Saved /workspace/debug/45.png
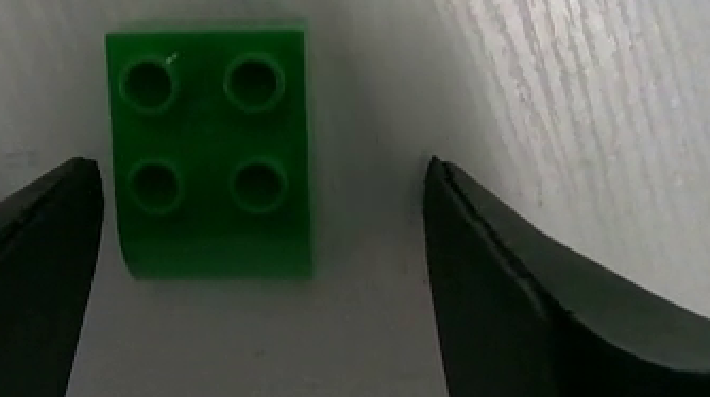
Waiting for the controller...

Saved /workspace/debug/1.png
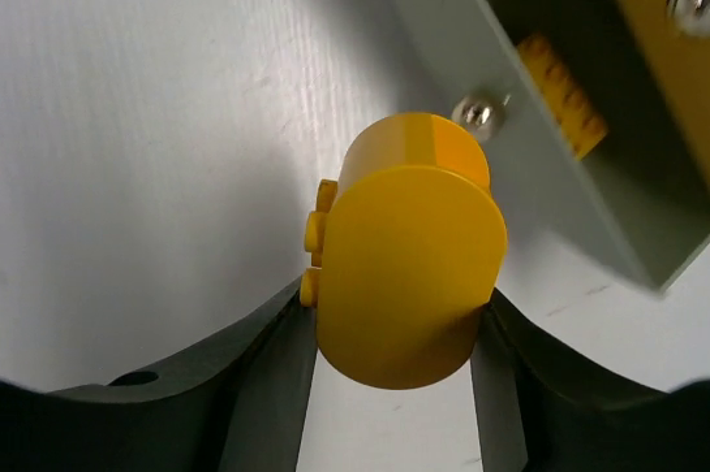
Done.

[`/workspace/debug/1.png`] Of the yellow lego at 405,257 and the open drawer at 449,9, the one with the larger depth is the open drawer.
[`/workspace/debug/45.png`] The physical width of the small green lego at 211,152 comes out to thirty-one millimetres.
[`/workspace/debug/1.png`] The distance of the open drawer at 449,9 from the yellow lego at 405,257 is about one hundred twenty-eight millimetres.
